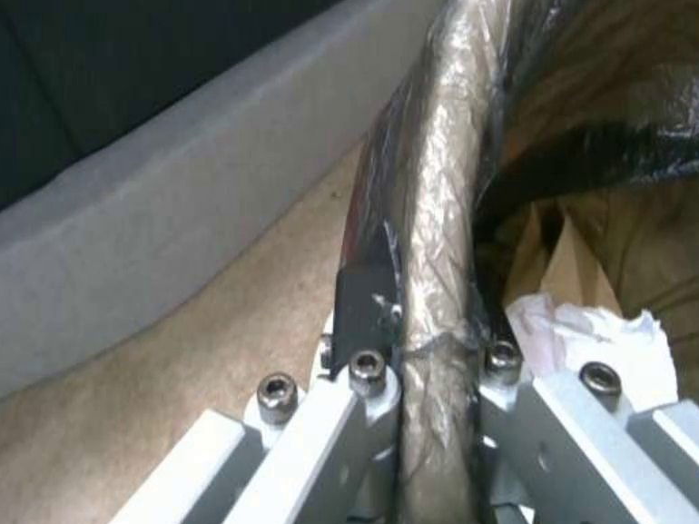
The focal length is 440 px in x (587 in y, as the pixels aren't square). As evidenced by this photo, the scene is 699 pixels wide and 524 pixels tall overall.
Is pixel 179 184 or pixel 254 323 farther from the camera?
pixel 254 323

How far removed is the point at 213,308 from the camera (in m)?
0.536

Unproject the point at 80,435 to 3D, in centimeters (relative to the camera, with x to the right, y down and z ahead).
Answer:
(-28.6, 13.8, 46.2)

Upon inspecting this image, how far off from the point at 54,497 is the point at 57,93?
29.8cm

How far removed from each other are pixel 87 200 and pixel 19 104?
0.079 metres

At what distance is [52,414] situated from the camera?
470 mm

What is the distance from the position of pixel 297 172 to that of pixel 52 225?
0.282 m

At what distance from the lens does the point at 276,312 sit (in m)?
0.538

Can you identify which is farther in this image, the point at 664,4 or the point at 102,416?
the point at 102,416

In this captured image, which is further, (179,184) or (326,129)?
(326,129)

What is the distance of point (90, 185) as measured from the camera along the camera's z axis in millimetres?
391

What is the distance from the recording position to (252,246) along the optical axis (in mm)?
576

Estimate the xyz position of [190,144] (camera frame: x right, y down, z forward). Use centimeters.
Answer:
(-15.6, -8.6, 42.7)

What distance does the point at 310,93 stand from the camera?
0.523 meters

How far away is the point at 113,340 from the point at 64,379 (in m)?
0.062

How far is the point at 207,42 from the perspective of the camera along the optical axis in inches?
16.29

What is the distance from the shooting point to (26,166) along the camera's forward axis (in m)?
0.359
